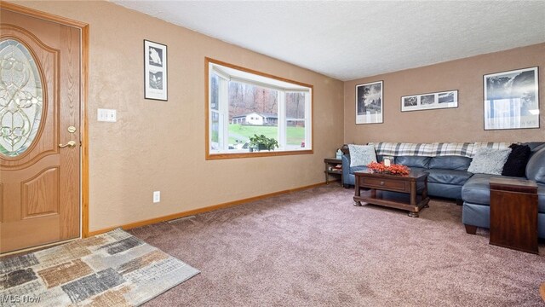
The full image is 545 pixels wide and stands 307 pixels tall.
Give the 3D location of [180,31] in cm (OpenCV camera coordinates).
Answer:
(-117, -154, 308)

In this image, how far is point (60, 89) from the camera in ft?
7.63

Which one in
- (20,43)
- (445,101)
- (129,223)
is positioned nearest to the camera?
(20,43)

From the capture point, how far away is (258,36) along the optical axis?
3.35 m

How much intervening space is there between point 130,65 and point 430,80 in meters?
5.04

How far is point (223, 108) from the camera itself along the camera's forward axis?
392cm

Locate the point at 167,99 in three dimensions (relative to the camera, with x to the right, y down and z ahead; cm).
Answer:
(-129, -66, 298)

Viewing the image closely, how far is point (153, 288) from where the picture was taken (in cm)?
159

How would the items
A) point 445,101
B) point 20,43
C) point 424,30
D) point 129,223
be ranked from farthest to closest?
1. point 445,101
2. point 424,30
3. point 129,223
4. point 20,43

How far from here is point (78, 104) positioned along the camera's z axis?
2.42 m

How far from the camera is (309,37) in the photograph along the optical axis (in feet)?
11.1

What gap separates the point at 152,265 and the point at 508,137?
17.4 ft

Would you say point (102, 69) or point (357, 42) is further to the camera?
point (357, 42)

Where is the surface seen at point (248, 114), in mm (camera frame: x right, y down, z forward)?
(-441, -703, 4410)

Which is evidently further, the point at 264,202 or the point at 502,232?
the point at 264,202

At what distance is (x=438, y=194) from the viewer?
384cm

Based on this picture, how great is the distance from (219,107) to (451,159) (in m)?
4.03

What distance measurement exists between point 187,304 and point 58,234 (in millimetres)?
1769

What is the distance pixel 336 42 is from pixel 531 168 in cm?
277

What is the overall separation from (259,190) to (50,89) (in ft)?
9.37

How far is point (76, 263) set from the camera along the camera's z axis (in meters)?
1.91

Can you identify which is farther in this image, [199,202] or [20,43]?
[199,202]

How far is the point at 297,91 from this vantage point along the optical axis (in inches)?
197
